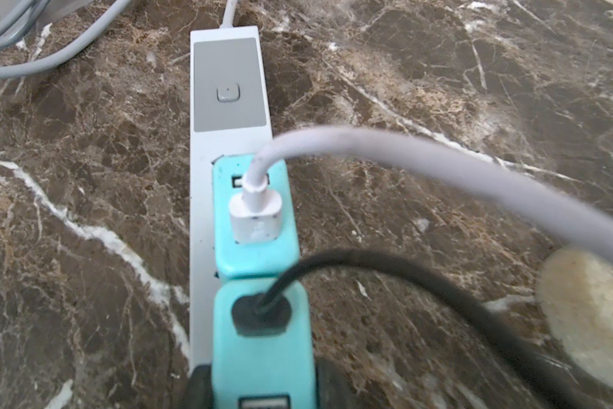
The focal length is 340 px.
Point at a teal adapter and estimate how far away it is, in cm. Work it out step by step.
Pixel: (265, 397)
Endpoints: (211, 375), (315, 372)
Apparent size = √((315 - 211)² + (375 - 372)²) = 104 px
Physical size ≈ 2.5 cm
Distance from the camera = focal length × physical size / apparent size = 340 × 2.5 / 104 = 8.2 cm
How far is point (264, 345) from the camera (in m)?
0.085
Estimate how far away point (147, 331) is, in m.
0.163
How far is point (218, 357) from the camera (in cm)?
8.4
